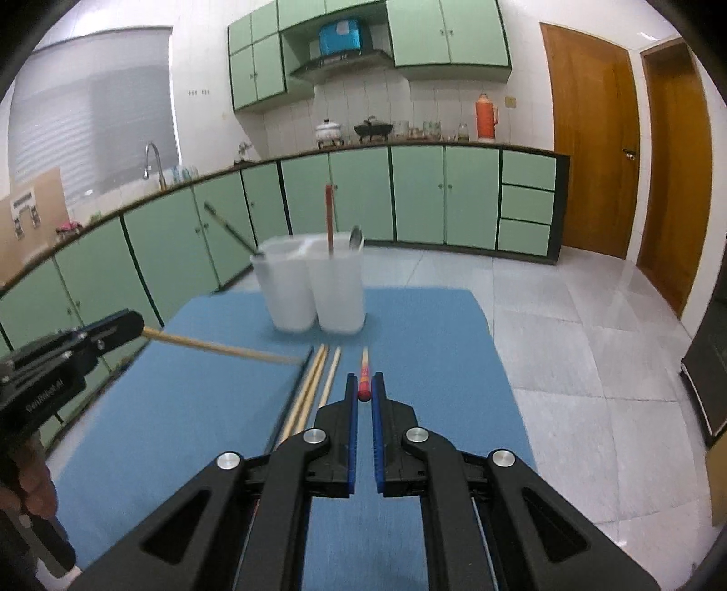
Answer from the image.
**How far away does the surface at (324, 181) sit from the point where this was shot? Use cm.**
192.5 centimetres.

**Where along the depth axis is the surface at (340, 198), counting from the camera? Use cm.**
196.1 centimetres.

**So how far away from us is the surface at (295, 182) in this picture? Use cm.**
201.2 centimetres.

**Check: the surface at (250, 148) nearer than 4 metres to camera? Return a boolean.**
True

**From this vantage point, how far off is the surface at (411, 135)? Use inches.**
64.7 inches.

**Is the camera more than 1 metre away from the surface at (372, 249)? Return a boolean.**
True

